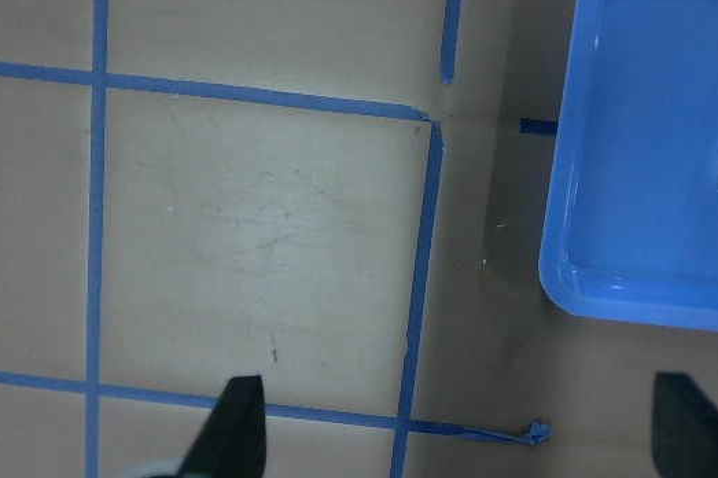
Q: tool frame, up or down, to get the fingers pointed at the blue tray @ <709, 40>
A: It's up in the gripper's frame.
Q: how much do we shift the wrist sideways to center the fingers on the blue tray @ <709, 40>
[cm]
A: My estimate is 18.8 cm to the right.
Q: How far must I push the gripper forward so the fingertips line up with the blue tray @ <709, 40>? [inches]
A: About 11.1 in.
